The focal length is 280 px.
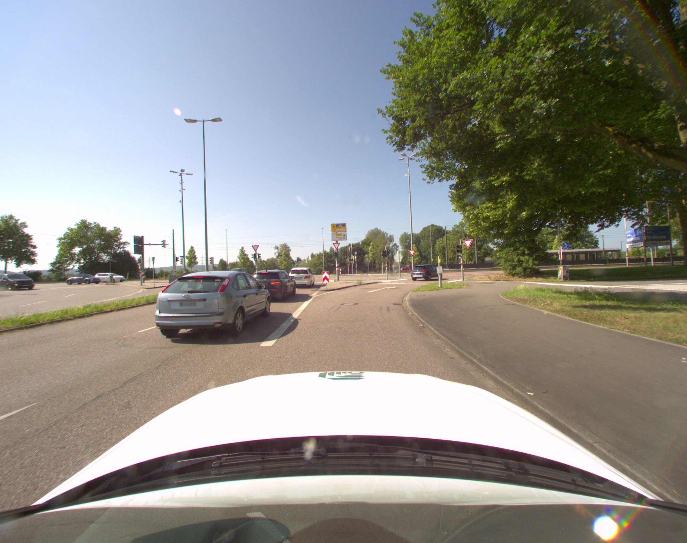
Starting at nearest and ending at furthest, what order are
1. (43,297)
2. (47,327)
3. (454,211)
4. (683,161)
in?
1. (683,161)
2. (47,327)
3. (454,211)
4. (43,297)

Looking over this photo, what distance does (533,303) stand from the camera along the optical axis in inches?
339

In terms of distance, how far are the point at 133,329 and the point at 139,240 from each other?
37.0m

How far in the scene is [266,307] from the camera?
28.9 ft

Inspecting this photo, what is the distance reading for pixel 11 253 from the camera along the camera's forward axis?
65.6 m

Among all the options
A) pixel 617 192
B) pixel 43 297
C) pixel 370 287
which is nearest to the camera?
pixel 370 287

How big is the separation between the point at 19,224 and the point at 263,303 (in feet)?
316

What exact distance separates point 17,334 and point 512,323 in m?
11.7

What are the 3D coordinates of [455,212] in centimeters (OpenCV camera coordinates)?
(482, -252, 1208)

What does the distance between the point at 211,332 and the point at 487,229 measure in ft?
91.5

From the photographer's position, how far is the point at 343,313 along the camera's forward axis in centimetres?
943

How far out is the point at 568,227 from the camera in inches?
1043

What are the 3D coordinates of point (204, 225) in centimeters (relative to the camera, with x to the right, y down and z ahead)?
(-987, -319, 1953)

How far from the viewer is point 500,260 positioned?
26687mm

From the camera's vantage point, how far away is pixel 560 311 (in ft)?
23.6

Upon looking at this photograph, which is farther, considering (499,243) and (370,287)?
(499,243)

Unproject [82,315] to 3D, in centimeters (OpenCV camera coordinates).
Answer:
(-860, 144, 905)

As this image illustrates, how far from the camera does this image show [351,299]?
43.8 feet

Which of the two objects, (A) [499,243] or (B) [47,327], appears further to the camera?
(A) [499,243]

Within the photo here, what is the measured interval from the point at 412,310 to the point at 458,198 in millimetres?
5810

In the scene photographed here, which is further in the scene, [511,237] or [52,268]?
[52,268]

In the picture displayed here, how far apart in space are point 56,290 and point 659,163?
4384cm

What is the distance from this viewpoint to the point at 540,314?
22.8 ft
